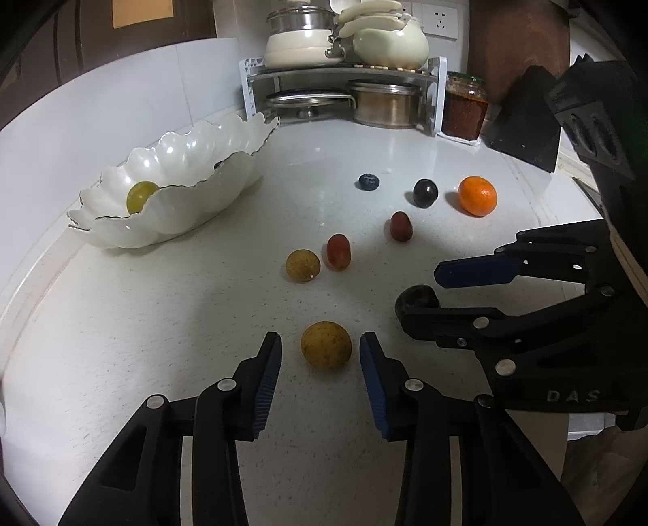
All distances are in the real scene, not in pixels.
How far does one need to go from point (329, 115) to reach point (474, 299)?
56.0 cm

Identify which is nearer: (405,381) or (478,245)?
(405,381)

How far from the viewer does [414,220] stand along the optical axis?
21.8cm

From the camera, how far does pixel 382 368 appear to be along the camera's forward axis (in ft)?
0.290

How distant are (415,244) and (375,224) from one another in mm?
41

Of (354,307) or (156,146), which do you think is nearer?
(354,307)

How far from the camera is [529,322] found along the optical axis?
2.63 inches

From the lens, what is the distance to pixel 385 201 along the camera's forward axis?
241 mm

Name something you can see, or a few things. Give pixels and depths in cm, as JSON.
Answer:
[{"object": "speckled yellow-brown round fruit", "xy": [326, 344], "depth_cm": 12.1}]

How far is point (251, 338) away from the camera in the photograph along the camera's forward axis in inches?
5.87

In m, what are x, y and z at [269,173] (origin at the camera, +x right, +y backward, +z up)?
(-0.068, -0.301, 0.133)

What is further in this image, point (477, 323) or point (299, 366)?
point (299, 366)

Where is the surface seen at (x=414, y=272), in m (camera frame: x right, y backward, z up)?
(0.069, -0.177, 0.002)

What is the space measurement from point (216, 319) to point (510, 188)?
401 mm

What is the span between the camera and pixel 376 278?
17.6 centimetres

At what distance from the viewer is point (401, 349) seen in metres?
0.138

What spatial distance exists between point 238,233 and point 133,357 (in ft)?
0.468

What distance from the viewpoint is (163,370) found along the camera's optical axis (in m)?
0.133
